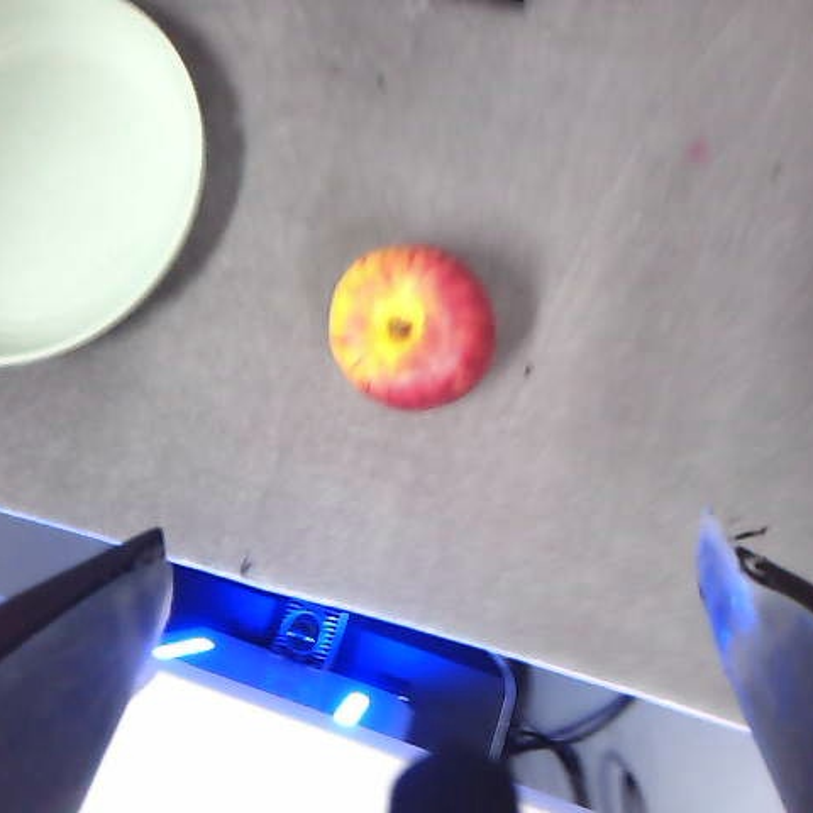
Q1. I want to know the distance between the gripper fingertips and the green plate at x=36, y=170.
Options: 17.4 cm | 37.1 cm | 79.3 cm
A1. 37.1 cm

Q2. Quick sanity check: is the apple at x=410, y=326 closer than 40 cm to the end effector tips?
Options: No | Yes
A2. Yes

